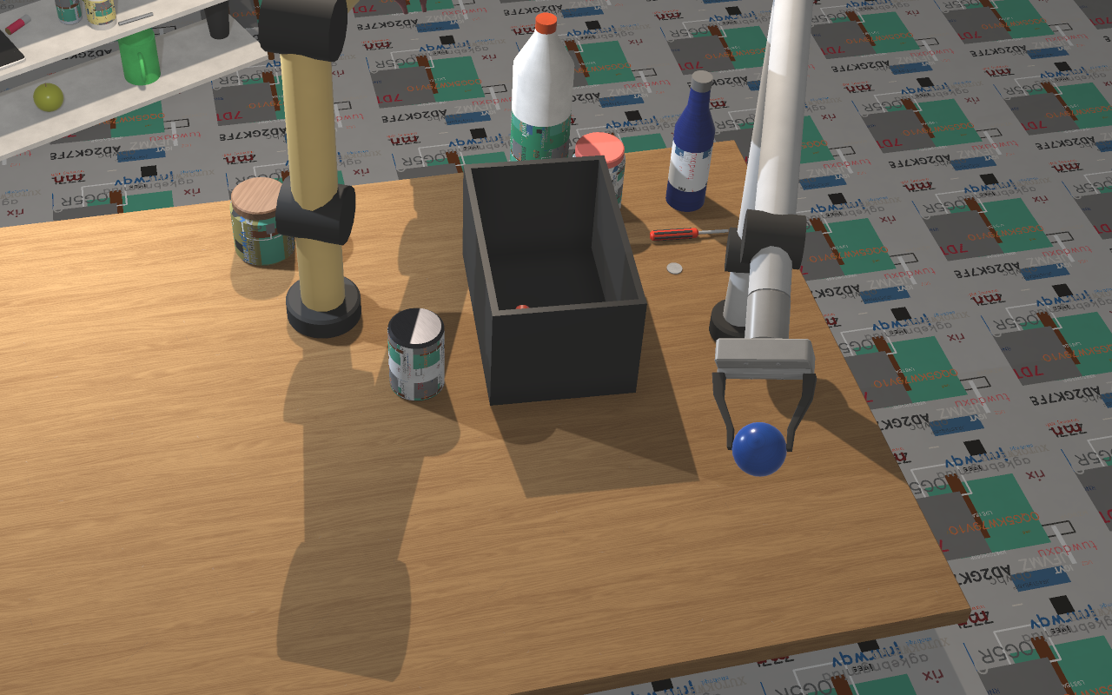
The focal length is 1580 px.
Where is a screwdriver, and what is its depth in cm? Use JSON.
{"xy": [680, 234], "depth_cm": 235.5}
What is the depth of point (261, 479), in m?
2.010
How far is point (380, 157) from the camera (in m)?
3.681
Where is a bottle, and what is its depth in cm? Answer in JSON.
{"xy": [691, 148], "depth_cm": 232.1}
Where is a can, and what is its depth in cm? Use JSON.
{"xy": [416, 354], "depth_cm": 204.5}
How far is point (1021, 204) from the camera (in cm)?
367.7
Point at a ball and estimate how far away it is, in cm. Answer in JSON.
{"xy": [759, 449], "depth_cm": 162.0}
